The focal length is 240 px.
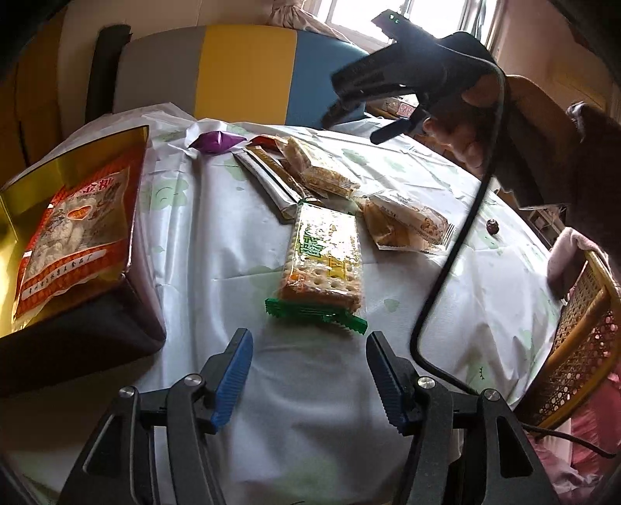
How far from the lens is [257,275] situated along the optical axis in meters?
0.151

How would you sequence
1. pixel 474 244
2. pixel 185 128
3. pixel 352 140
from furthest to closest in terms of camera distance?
pixel 352 140 > pixel 185 128 > pixel 474 244

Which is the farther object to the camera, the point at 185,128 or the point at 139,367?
the point at 185,128

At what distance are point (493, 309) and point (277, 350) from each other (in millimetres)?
216

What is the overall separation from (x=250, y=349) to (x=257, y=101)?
973mm

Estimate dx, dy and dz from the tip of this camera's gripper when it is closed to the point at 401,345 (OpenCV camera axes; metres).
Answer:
(0.059, 0.013, 0.009)

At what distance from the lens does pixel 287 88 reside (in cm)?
75.5

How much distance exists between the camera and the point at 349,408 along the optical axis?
0.106 metres

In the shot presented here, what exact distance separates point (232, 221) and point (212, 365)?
12.6cm

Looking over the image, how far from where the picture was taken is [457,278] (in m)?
0.201

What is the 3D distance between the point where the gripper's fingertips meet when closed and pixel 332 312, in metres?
0.018

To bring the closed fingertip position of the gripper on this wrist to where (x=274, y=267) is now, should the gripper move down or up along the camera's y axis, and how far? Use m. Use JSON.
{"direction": "up", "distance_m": 0.037}

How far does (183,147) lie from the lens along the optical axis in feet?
0.870

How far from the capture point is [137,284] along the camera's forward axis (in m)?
0.080

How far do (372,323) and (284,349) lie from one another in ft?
0.197

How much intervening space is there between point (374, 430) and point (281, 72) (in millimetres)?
1069

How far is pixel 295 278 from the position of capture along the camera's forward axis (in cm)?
13.2

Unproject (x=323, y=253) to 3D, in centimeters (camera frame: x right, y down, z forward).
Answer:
(1.0, -1.1, 15.1)

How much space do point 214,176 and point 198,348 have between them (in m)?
0.181

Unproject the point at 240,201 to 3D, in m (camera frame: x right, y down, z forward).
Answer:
(-0.061, -0.062, 0.201)

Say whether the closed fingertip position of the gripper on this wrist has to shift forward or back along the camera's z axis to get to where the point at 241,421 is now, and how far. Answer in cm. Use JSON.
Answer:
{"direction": "back", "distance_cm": 3.8}

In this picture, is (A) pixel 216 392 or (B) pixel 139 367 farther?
(B) pixel 139 367

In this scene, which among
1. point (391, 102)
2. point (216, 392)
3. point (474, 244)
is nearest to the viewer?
point (216, 392)

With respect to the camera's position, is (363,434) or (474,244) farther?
(474,244)

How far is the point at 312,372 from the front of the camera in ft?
0.384

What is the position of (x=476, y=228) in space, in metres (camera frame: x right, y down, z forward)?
(0.279, -0.071, 0.320)

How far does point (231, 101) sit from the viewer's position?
2.364 ft
